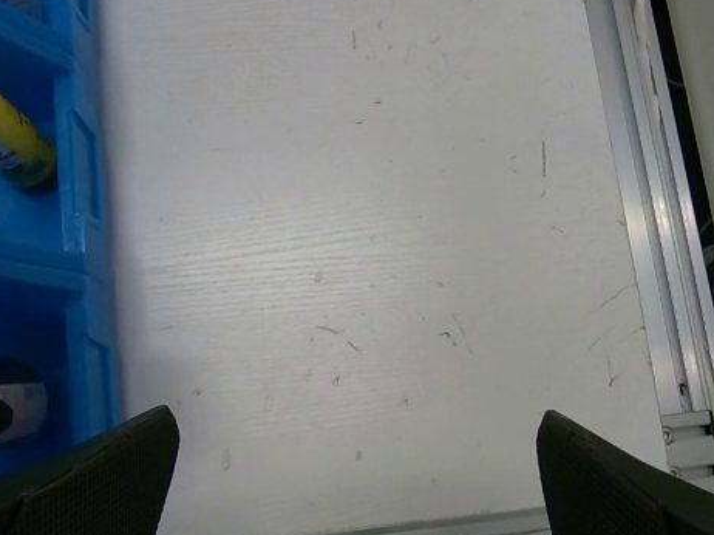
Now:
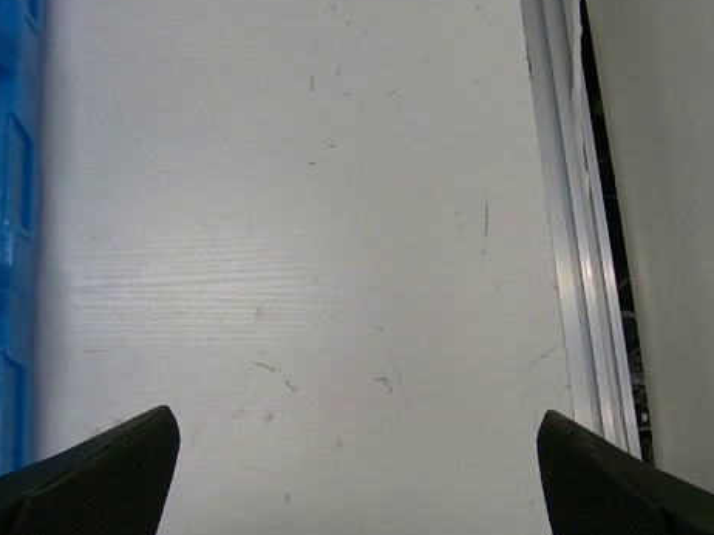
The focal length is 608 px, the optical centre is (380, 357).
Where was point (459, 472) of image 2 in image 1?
[530, 422]
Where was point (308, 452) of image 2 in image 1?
[376, 410]
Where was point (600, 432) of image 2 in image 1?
[682, 372]
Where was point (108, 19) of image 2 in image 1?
[153, 5]
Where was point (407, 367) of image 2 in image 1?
[470, 319]
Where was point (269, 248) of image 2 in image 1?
[324, 212]
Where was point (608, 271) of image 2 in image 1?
[684, 200]
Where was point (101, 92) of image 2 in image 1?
[153, 78]
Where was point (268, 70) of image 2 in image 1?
[309, 33]
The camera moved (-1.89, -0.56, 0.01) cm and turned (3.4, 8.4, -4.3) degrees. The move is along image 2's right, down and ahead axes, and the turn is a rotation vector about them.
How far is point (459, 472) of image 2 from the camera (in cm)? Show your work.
Same point in image 1: (530, 422)
Lens distortion: small
With the camera's turn undone = (530, 422) rotated by (-3.4, -8.4, 4.3) degrees = (433, 464)
Parallax in x = 433 - 459 = -26 px
Pixels from centre = 433 - 380 = 53 px
Depth = (focal length * move right - pixels from centre * move ahead) / parallax = (608 * (-1.89) - 53 * 0.01) / (-26) = (-1149.12 - 0.53) / (-26) = -1149.65 / (-26) = 44.2 cm
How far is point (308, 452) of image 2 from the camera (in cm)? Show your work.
Same point in image 1: (376, 410)
Lens distortion: small
With the camera's turn undone = (376, 410) rotated by (-3.4, -8.4, 4.3) degrees = (280, 444)
Parallax in x = 280 - 308 = -28 px
Pixels from centre = 280 - 380 = -100 px
Depth = (focal length * move right - pixels from centre * move ahead) / parallax = (608 * (-1.89) - (-100) * 0.01) / (-28) = (-1149.12 - (-1)) / (-28) = -1148.12 / (-28) = 41.0 cm
